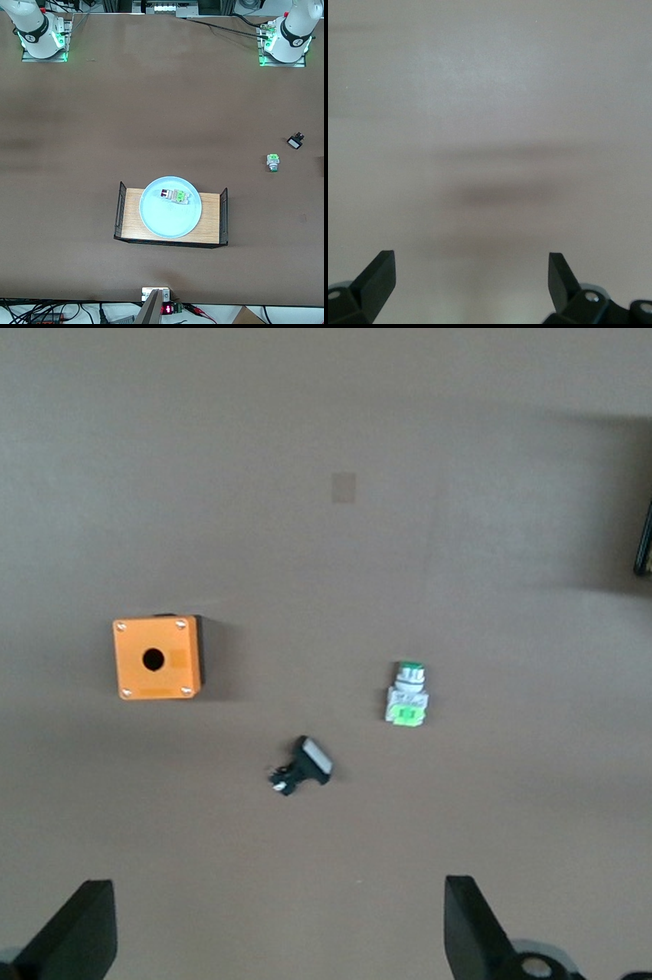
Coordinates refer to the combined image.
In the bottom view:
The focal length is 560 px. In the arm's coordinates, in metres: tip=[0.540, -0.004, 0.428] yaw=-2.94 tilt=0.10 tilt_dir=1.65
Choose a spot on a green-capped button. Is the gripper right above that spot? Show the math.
Green-capped button: pixel (406, 695)
Where the gripper would land: (313, 660)
Offset right in the picture ≈ 0.095 m
Offset up in the picture ≈ -0.036 m
Picture right, in the arm's axes = (cos(yaw), sin(yaw)) = (cos(-2.94), sin(-2.94)) = (-0.980, -0.200)
Picture up, in the arm's axes = (-sin(yaw), cos(yaw)) = (0.200, -0.980)
Move = offset right × picture right + offset up × picture up = 0.095 × (-0.980, -0.200) + (-0.036) × (0.200, -0.980) = (-0.100, 0.016) m
New position = tip + move = (0.540, -0.004) + (-0.100, 0.016) = (0.440, 0.012) m
Length of the move = √((-0.100)² + 0.016²) = 0.101 m
Lined up (within 0.02 m)? 0.101 ≥ 0.02, so no
